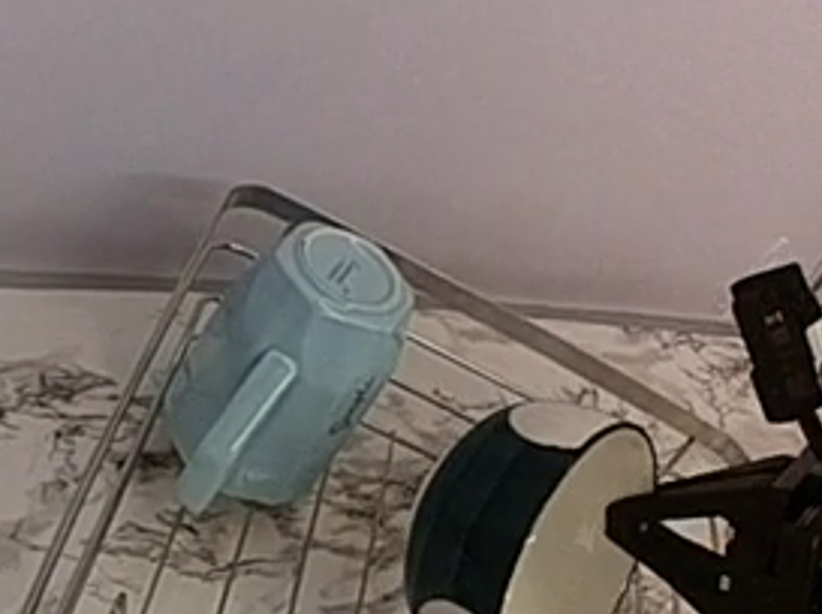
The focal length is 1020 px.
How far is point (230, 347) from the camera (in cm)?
41.1
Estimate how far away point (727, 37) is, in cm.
59.2
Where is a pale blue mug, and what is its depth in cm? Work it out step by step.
Pixel: (299, 350)
Edge pixels: (195, 510), (368, 241)
Size in pixels = sqrt((368 - 195)^2 + (510 - 241)^2) = 320 px
Real size ≈ 13.2 cm
Depth = focal length * real size / size in pixels = 1020 * 13.2 / 320 = 42.1 cm
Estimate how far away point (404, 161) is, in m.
0.585
